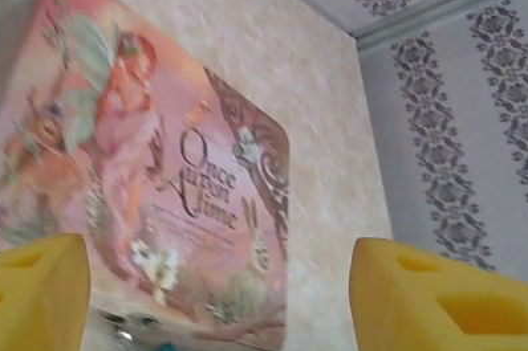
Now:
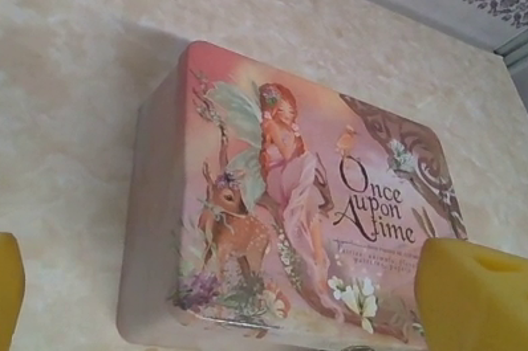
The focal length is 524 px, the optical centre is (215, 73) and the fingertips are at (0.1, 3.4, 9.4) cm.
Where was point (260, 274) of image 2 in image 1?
[58, 217]
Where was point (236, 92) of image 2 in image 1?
[95, 28]
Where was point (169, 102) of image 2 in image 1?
[19, 17]
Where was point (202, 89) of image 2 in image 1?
[57, 13]
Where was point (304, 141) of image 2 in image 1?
[152, 99]
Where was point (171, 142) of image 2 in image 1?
[6, 57]
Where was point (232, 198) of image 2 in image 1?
[53, 132]
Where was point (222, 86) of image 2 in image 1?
[80, 18]
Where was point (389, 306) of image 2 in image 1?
[189, 283]
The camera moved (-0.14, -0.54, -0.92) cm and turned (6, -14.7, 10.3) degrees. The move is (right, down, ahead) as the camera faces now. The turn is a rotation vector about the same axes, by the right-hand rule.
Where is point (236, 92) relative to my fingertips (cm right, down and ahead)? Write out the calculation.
Same point in image 1: (95, 28)
Lens distortion: small
With the camera's turn undone = (95, 28) rotated by (-6, 14.7, -10.3) degrees = (230, 93)
Parallax in x = 230 - 236 = -6 px, too small to triangulate
Estimated depth ~ 34.8 cm
Right of the camera = (x - centre x) * depth / focal length = (236 - 215) * 34.8 / 524 = 1.4 cm
Down from the camera = (y - centre y) * depth / focal length = (92 - 73) * 34.8 / 524 = 1.3 cm
Offset = (right, down, depth) - fingertips = (1.4, 1.3, 34.8) - (0.1, 3.4, 9.4) = (1.3, -2.1, 25.4) cm
Between the fingers? no
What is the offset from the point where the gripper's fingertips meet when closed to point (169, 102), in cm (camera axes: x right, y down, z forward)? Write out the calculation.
Same point in image 1: (19, 17)
Lens distortion: small
With the camera's turn undone = (19, 17) rotated by (-6, 14.7, -10.3) degrees = (160, 96)
Parallax in x = 160 - 169 = -9 px, too small to triangulate
Estimated depth ~ 34.2 cm
Right of the camera = (x - centre x) * depth / focal length = (169 - 215) * 34.2 / 524 = -3.0 cm
Down from the camera = (y - centre y) * depth / focal length = (102 - 73) * 34.2 / 524 = 1.9 cm
Offset = (right, down, depth) - fingertips = (-3.0, 1.9, 34.2) - (0.1, 3.4, 9.4) = (-3.1, -1.5, 24.8) cm
Between the fingers? no
